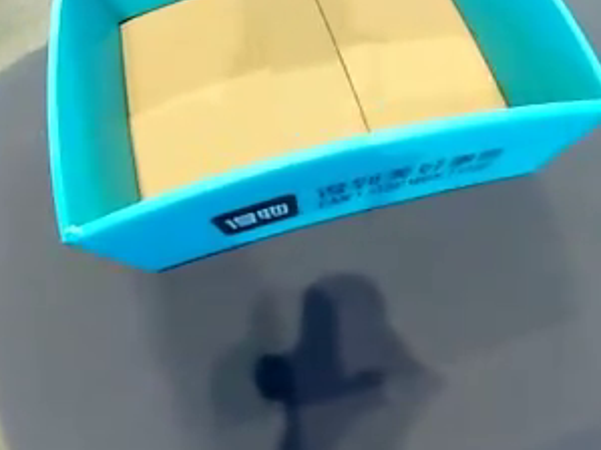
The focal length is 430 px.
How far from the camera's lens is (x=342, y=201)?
31.5cm

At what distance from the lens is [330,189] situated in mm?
278

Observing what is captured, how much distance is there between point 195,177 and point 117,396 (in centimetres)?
20.8

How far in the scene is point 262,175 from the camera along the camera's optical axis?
0.226 m

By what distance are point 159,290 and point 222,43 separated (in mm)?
249

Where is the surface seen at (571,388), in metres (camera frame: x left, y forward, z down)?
(-0.254, 0.315, 0.142)

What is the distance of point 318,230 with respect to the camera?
0.358 m

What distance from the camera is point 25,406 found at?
0.335 metres

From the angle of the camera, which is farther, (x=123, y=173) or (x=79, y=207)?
(x=123, y=173)

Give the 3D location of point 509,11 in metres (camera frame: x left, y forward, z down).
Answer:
(-0.176, 0.313, -0.202)

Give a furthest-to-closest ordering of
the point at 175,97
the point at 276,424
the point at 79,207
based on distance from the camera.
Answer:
the point at 175,97, the point at 276,424, the point at 79,207

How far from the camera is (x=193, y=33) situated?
407 mm

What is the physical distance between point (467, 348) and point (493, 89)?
0.834 ft

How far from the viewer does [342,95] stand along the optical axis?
383 millimetres

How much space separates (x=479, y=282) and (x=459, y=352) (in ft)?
0.209

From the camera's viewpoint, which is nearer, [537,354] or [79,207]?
[79,207]

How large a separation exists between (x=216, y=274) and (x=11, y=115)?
1.086 ft

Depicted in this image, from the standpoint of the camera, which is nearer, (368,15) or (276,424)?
(276,424)

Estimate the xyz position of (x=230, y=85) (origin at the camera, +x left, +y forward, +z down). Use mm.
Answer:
(67, 390, -136)

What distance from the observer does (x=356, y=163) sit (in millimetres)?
245

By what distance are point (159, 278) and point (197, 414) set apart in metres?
0.122

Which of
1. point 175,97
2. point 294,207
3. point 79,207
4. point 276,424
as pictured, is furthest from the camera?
point 175,97

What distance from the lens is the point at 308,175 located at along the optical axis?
24.5 cm
